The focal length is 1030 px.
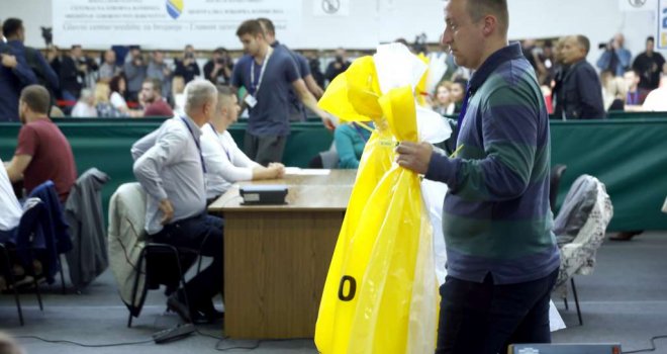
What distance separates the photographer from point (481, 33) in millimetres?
2424

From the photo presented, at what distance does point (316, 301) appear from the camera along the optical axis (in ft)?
16.8

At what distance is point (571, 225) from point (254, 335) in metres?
1.79

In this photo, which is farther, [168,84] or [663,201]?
[168,84]

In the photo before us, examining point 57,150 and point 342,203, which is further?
point 57,150

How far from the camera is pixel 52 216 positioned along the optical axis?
5.55 metres

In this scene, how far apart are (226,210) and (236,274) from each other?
35cm

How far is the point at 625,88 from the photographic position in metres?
13.7

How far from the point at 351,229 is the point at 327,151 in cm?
441

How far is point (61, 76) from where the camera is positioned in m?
14.7

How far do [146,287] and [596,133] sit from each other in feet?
12.8

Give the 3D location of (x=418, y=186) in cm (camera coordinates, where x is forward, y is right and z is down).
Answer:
(299, 25, 3)

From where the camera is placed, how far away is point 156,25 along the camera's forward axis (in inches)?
388

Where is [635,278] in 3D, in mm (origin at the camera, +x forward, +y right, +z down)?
(6797, 1998, 673)

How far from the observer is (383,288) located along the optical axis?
2.99m

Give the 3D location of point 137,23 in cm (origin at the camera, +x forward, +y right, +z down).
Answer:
(979, -187, -146)

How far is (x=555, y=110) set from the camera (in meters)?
8.98

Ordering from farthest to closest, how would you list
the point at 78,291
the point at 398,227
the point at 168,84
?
the point at 168,84 → the point at 78,291 → the point at 398,227

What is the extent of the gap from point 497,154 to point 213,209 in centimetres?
280

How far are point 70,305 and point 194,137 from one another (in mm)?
1344

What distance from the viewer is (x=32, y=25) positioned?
17.4 metres

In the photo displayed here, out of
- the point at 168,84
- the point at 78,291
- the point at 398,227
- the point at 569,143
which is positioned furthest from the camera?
the point at 168,84

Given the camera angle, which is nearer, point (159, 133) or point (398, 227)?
point (398, 227)
